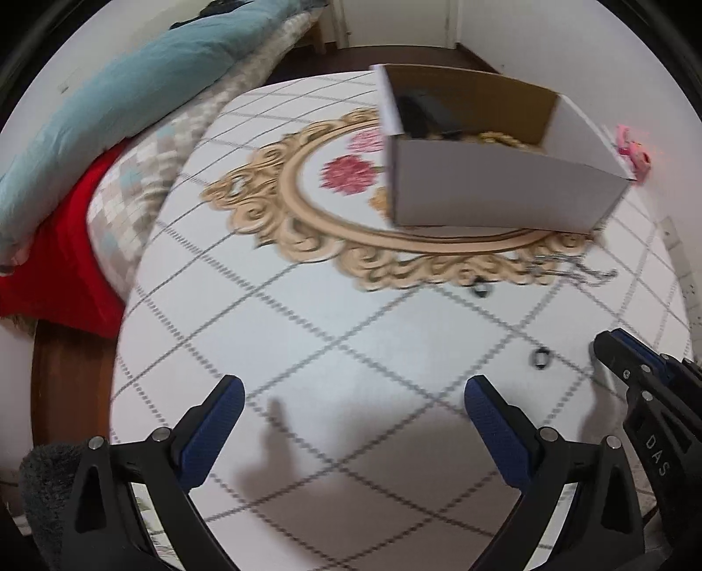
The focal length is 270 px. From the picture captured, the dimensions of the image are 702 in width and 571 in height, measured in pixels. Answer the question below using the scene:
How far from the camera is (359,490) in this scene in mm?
115

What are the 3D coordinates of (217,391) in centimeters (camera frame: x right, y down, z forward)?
(-5.4, 3.7, 9.4)

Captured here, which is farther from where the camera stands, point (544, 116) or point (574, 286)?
point (544, 116)

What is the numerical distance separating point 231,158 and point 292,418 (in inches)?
9.50

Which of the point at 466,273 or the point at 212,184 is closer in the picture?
the point at 466,273

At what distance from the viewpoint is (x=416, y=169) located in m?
0.124

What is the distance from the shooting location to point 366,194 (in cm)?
18.4

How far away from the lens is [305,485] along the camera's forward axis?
118mm

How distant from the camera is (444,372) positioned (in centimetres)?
13.5

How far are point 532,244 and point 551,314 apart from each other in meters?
0.052

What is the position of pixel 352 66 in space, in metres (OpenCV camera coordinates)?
(-0.006, -1.442, 1.210)

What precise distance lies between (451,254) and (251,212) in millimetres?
149

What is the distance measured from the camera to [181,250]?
7.28 inches

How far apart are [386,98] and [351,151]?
0.280 feet

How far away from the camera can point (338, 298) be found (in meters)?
0.156

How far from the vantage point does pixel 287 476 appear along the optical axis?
120 millimetres

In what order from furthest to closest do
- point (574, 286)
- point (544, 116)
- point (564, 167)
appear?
point (544, 116)
point (574, 286)
point (564, 167)
